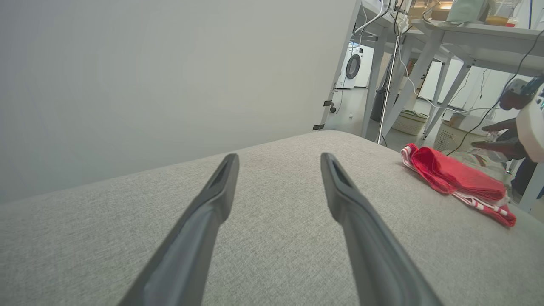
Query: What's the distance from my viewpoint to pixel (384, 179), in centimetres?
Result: It's roughly 34.5 centimeters from the lens.
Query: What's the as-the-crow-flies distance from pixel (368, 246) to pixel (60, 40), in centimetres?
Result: That's roughly 46.1 centimeters.
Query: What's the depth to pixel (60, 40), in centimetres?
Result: It's roughly 29.5 centimeters from the lens.
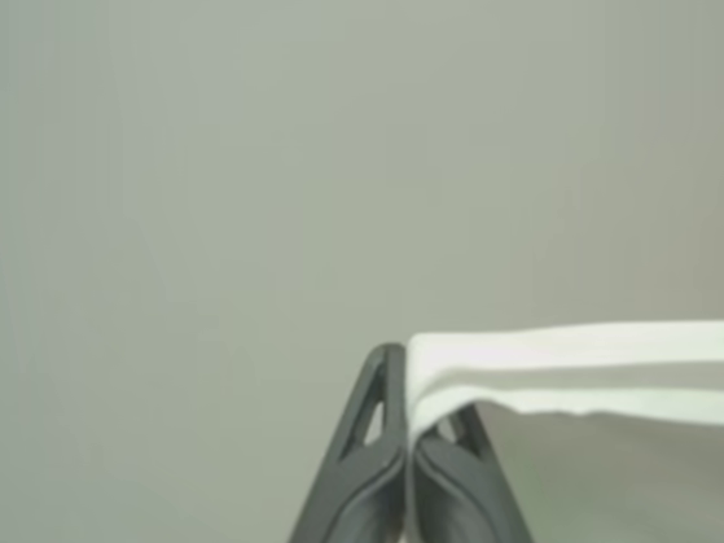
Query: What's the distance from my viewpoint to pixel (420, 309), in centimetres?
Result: It's roughly 28.4 centimeters from the lens.
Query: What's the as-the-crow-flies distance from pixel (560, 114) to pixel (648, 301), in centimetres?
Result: That's roughly 9.0 centimeters.
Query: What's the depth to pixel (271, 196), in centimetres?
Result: It's roughly 29.5 centimeters from the lens.
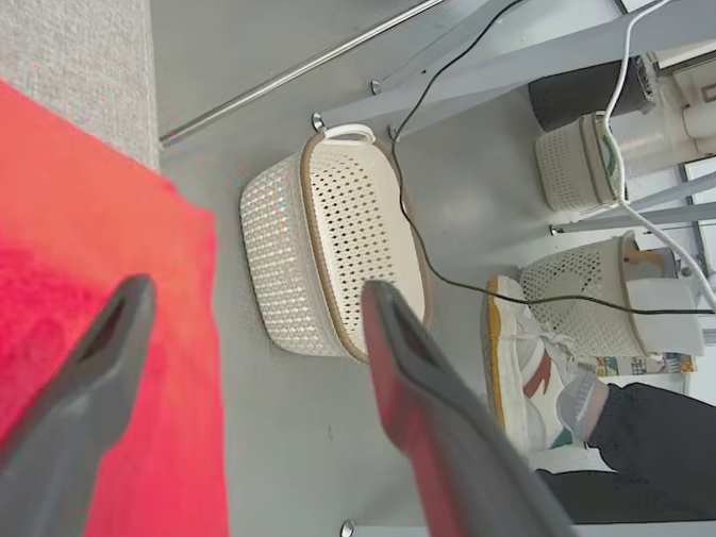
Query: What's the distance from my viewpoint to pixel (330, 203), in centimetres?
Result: It's roughly 104.1 centimeters from the lens.
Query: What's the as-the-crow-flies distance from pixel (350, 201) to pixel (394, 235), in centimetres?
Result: That's roughly 11.1 centimeters.
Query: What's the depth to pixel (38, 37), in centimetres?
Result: It's roughly 17.1 centimeters from the lens.
